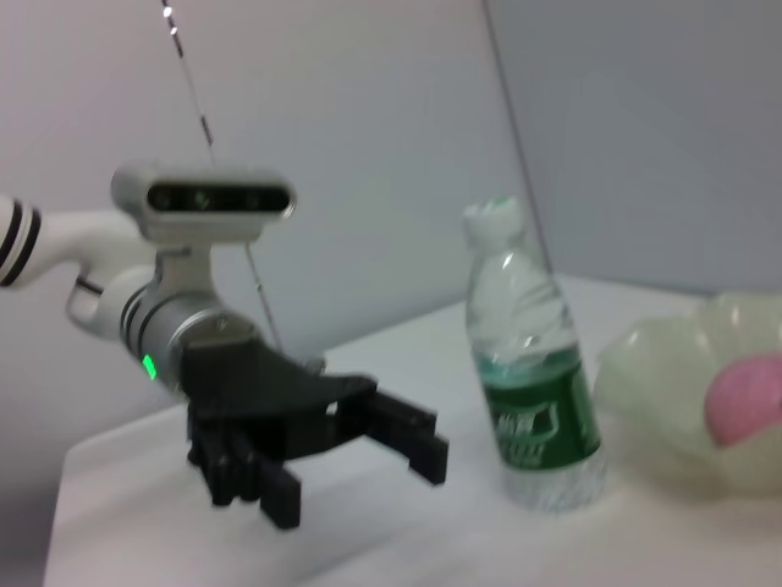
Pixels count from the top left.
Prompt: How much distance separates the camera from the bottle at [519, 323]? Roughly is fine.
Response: Approximately 40 cm

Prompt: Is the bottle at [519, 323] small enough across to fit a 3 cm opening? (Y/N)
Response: N

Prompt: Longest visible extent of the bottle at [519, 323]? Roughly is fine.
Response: Approximately 18 cm

